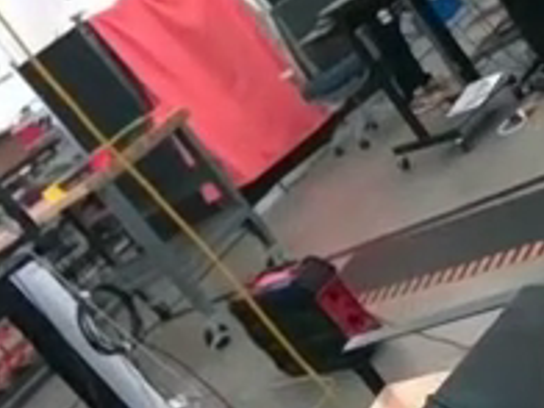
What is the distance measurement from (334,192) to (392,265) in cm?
161.8

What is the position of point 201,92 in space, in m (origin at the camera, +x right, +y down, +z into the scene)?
(-0.386, -0.665, 5.572)

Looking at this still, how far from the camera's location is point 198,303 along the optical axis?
13.831 feet

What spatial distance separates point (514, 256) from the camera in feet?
9.762

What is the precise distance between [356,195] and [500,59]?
1.124m

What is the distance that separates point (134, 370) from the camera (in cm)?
361.2

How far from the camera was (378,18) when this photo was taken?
4.572 meters

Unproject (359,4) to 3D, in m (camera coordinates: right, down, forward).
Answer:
(0.424, -0.953, 4.281)

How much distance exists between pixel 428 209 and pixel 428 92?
1.299 metres

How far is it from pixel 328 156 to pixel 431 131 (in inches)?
57.63

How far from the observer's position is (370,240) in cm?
416.7

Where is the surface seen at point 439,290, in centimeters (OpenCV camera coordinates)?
(60.2, 30.7, 317.8)

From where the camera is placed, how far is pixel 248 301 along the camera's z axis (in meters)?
3.157

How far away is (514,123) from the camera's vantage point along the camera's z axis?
424.9 centimetres

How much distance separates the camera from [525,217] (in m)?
3.218

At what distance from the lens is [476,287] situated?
2.989 meters

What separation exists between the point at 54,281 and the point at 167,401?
61.8cm
